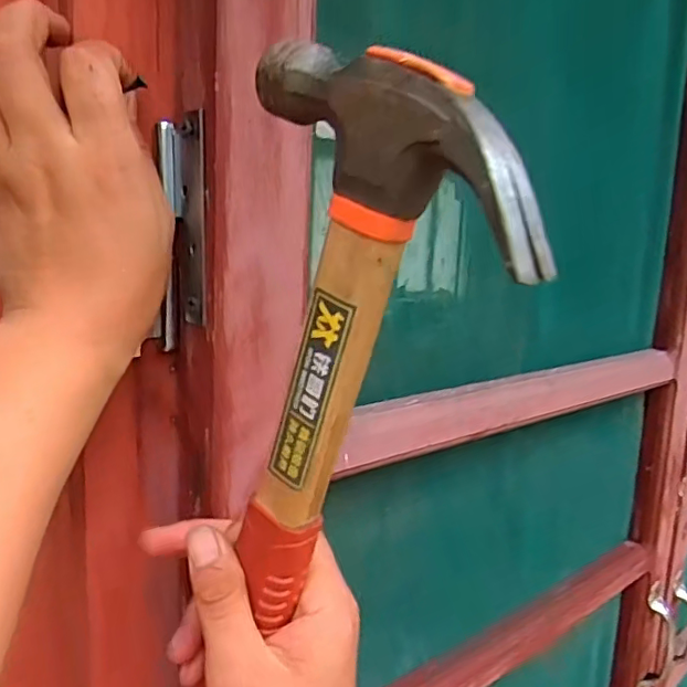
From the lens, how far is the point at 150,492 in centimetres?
32.7

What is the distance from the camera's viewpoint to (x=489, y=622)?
1.749 ft

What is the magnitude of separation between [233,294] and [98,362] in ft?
0.22

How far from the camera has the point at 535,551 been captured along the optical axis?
0.58m

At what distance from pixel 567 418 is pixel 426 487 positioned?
206 mm

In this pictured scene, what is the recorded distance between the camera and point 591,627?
2.308 ft

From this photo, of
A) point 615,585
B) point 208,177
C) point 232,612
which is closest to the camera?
point 232,612

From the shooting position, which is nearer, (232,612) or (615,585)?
(232,612)

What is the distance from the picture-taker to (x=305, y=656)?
0.24 metres

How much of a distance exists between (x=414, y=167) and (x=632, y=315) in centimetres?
54.1

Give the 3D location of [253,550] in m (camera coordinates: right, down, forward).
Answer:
(-0.035, 0.081, 0.245)

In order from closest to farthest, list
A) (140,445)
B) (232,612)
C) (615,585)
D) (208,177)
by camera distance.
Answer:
(232,612), (208,177), (140,445), (615,585)

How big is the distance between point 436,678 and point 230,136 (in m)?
0.41

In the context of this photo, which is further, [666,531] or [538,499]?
[666,531]

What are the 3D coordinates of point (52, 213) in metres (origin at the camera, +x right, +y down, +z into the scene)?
(-0.114, -0.051, 0.244)

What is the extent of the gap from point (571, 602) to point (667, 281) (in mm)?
345

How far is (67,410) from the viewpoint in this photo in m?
0.24

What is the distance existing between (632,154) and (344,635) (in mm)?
534

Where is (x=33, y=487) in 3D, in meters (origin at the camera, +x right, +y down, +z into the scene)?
(-0.108, 0.050, 0.219)

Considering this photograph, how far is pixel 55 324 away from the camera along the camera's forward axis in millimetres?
241

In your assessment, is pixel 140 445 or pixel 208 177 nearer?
pixel 208 177

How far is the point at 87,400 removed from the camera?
0.806ft

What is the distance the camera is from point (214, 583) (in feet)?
0.79
